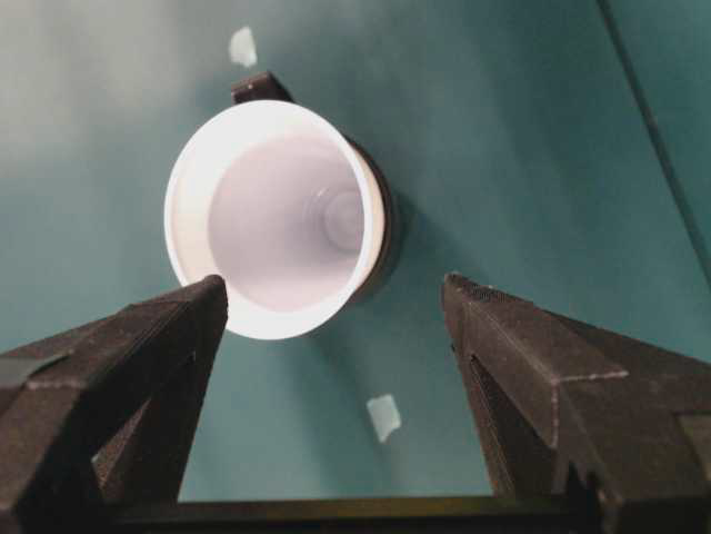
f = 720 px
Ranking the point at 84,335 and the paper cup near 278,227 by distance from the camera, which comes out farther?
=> the paper cup near 278,227
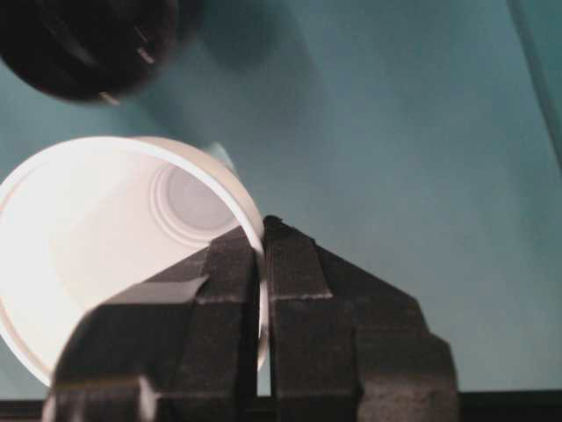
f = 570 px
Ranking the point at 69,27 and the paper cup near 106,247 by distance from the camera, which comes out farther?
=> the point at 69,27
